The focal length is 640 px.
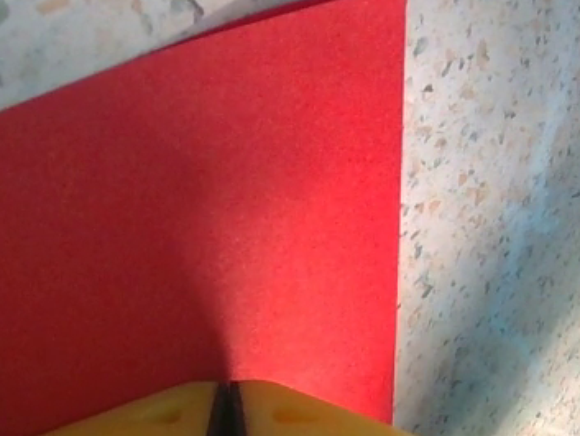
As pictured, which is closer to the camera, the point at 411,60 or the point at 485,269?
the point at 411,60

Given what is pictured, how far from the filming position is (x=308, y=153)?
3.38 inches

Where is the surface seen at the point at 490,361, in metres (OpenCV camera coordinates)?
(0.049, 0.035, 0.167)

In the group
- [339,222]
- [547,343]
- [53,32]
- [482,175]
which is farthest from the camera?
[547,343]

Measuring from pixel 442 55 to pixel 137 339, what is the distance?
0.07 metres

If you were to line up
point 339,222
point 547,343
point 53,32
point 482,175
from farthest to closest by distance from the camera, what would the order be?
point 547,343 → point 482,175 → point 339,222 → point 53,32

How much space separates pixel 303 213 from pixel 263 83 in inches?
0.83

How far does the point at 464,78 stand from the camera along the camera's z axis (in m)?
0.11

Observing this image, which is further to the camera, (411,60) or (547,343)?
(547,343)

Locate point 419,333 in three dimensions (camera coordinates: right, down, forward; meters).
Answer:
(0.026, 0.023, 0.134)

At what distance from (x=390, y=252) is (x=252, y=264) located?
0.03 m

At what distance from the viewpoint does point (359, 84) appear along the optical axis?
0.09 meters

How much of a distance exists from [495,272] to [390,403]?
0.04 meters

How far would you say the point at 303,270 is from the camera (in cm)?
9.5

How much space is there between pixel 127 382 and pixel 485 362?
110mm

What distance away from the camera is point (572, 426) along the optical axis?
24.3 cm

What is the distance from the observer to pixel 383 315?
115 millimetres

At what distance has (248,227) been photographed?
83 mm

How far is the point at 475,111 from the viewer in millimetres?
121

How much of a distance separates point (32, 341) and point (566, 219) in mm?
145

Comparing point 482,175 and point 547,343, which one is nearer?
point 482,175

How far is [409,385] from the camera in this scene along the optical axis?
0.14 m

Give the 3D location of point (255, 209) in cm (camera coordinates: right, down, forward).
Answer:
(-0.5, -0.1, 8.3)
